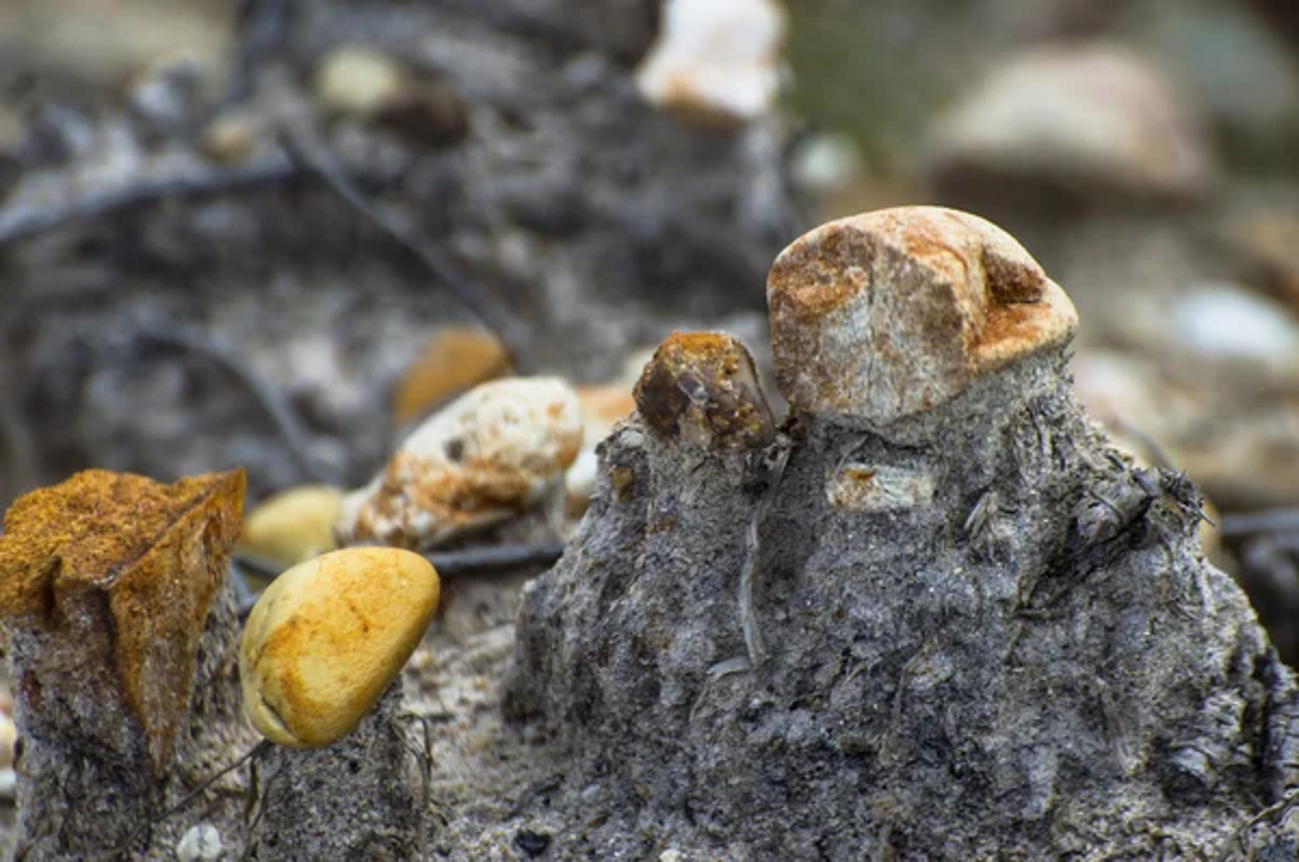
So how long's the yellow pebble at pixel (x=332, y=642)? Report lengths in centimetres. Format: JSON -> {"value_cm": 2.3}
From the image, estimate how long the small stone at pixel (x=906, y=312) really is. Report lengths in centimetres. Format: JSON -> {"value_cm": 2.7}
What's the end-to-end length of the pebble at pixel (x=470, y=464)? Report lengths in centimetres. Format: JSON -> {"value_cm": 3.3}
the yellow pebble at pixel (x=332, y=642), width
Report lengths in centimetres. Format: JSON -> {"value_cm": 1.5}
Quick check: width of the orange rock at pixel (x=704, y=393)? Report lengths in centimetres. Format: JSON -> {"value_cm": 1.3}
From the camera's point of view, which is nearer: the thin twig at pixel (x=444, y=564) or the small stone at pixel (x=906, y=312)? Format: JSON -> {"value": "small stone"}
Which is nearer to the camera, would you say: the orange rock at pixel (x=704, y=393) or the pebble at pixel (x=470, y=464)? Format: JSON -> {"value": "orange rock"}
